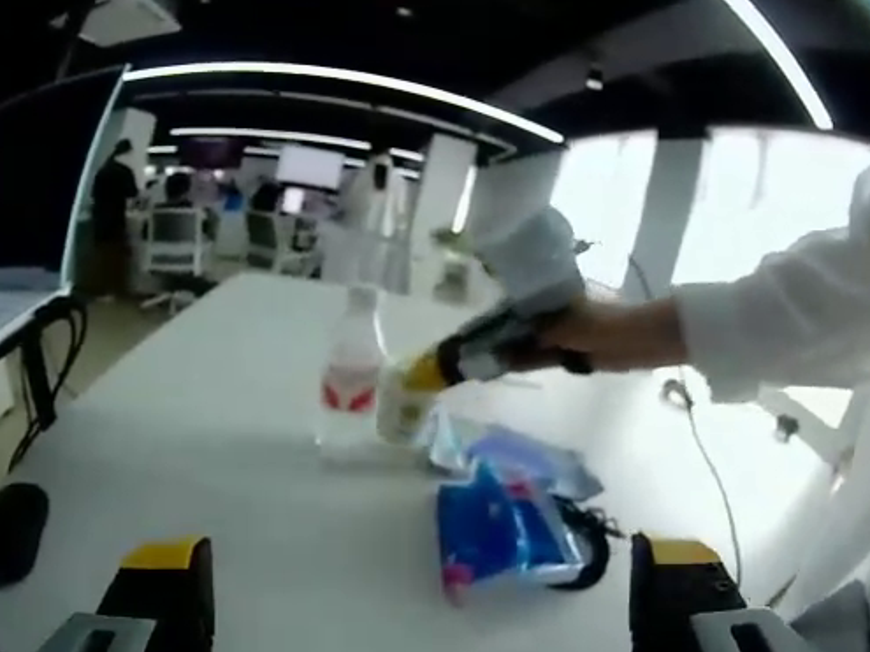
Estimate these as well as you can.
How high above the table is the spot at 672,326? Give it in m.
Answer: 0.228m.
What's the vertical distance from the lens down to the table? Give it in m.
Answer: 0.239m.
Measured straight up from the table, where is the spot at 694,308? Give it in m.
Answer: 0.248m.
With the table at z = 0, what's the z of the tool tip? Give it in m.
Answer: 0.144m.
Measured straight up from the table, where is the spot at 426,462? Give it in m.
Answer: 0.000m.
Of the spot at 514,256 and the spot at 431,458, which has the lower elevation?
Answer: The spot at 431,458.
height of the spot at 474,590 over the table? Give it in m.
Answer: 0.000m.
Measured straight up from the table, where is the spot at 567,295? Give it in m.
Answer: 0.218m.
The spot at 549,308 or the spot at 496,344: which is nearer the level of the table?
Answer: The spot at 496,344.
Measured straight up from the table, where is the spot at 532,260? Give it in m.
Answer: 0.236m.
